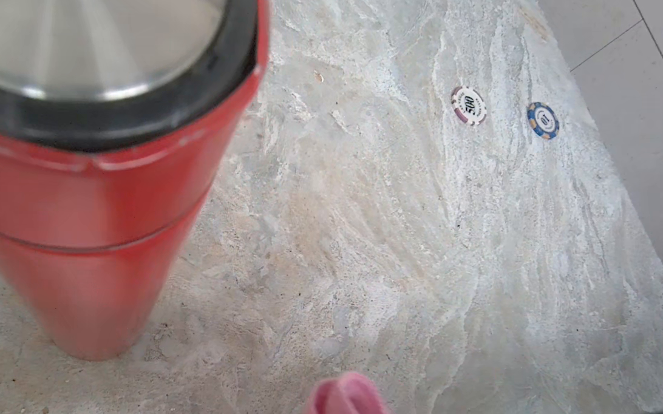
(1) From where the camera sits, does the spot at (581, 327) lie nearer than the spot at (414, 365)?
Solution: No.
(2) Can you tell how far the spot at (538, 318) is from the camera? Answer in a sentence.
Solution: It's 40.6 cm away.
(3) the depth at the spot at (236, 159)? Tell me briefly.
Solution: About 31.3 cm.
(4) Give the depth of the spot at (147, 406) relative to the camera. Answer in a sentence.
Solution: It's 21.6 cm away.
